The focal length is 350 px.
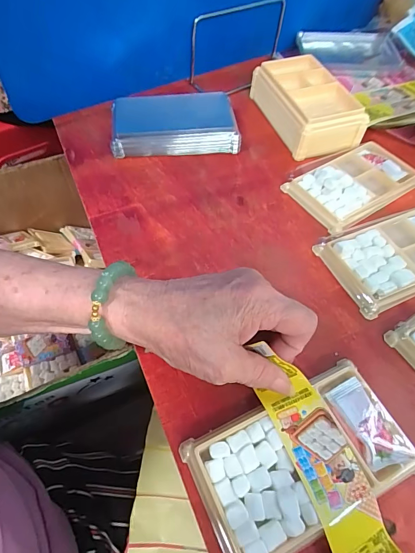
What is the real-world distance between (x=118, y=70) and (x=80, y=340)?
36.9 centimetres

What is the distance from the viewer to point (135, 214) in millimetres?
338

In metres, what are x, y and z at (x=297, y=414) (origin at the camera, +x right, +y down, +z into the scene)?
(0.059, 0.090, 0.230)

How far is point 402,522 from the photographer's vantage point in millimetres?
209

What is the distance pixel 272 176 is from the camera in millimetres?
379

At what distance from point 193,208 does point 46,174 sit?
337mm

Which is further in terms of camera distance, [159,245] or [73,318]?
[159,245]

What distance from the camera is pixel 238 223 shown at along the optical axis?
1.116 feet

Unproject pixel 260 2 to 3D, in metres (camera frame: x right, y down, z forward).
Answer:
(0.068, -0.349, 0.445)

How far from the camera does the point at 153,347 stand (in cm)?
20.8

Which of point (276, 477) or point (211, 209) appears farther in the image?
point (211, 209)

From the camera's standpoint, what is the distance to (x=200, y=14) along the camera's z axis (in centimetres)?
41.4

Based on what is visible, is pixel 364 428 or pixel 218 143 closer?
pixel 364 428

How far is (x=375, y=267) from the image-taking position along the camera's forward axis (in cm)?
30.3

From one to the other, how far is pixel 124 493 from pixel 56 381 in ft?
0.442

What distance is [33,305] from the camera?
22.0 centimetres

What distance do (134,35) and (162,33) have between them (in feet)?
0.114

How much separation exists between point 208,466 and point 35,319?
0.473 ft

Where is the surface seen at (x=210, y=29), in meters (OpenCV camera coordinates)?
(0.004, -0.318, 0.451)

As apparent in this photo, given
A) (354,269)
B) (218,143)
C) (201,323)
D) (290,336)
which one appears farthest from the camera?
(218,143)

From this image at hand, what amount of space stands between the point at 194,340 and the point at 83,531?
25.1 cm

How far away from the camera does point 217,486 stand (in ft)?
0.679

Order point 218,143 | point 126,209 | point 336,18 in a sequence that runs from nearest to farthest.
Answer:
point 126,209, point 218,143, point 336,18
